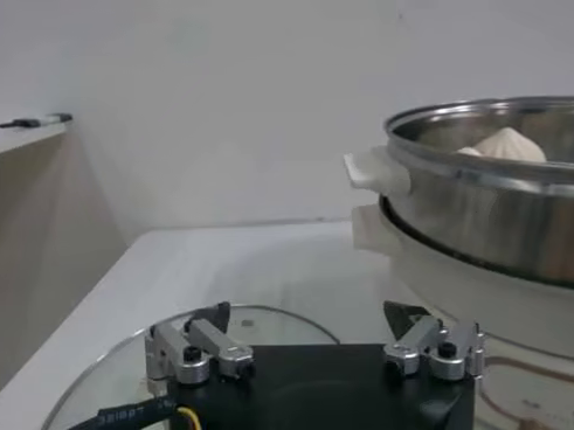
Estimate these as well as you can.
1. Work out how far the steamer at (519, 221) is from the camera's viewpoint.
Estimated at 22.7 cm.
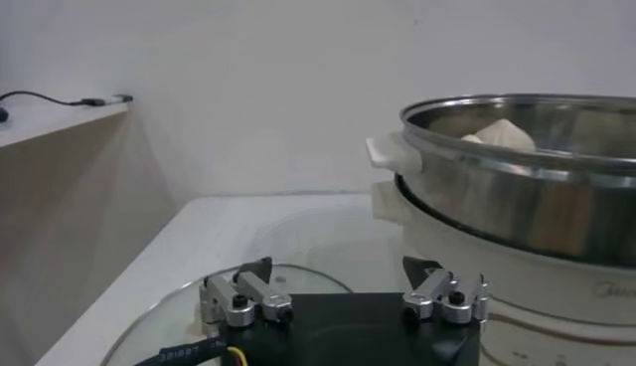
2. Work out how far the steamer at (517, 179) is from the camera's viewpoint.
Estimated at 22.2 cm.
